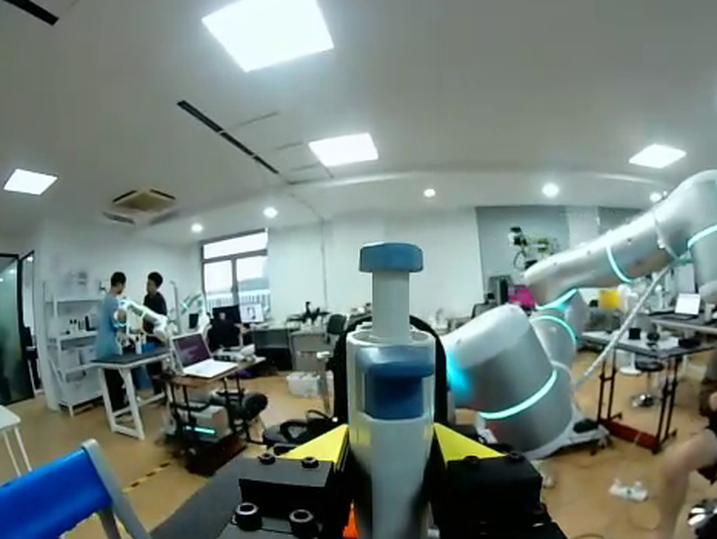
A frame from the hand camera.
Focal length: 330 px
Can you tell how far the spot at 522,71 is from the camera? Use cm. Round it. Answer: Approx. 181 cm
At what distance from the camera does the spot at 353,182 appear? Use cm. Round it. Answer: Approx. 393 cm
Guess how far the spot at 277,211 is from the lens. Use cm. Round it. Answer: Approx. 488 cm
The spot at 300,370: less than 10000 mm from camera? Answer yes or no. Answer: Yes
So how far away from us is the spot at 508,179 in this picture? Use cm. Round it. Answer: Approx. 385 cm
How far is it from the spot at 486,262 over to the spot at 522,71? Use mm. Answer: Approx. 3736 mm
